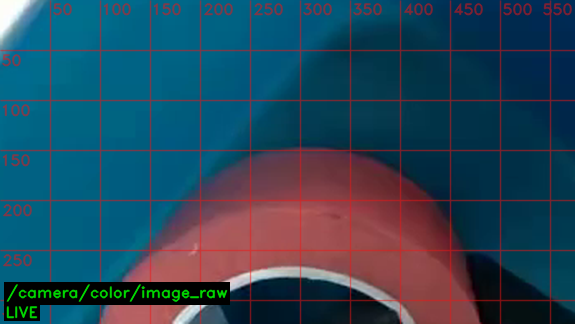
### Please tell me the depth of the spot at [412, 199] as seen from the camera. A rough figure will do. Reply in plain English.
I'd say 9 centimetres.

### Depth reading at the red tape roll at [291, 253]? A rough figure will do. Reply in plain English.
Around 8 centimetres.

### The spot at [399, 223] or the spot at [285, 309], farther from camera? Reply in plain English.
The spot at [285, 309] lies farther out.

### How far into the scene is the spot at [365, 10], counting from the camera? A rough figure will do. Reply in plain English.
It's about 11 centimetres away.

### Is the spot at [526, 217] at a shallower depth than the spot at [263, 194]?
Nope

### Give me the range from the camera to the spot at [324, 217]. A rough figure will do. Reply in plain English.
I'd say 8 centimetres.

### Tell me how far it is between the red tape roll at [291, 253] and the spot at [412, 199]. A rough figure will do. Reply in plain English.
Straight line: 3 centimetres.

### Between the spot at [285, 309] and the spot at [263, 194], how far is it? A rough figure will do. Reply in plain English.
That's roughly 4 centimetres.

